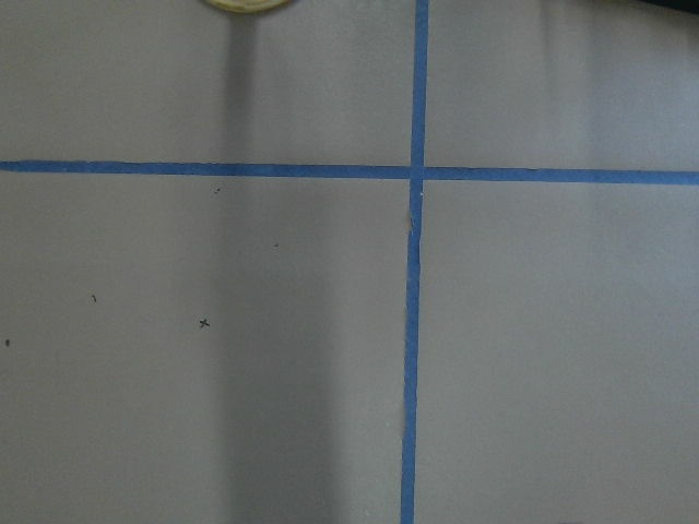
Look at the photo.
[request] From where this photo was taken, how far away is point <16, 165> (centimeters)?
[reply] 41.8 cm.
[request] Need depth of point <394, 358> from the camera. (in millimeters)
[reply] 394 mm.
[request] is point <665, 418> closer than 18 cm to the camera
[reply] No.
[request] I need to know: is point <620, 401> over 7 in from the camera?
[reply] Yes.
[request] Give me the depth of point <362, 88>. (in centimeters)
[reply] 40.1 cm.
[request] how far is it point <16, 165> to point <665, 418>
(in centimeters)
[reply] 55.4 cm.
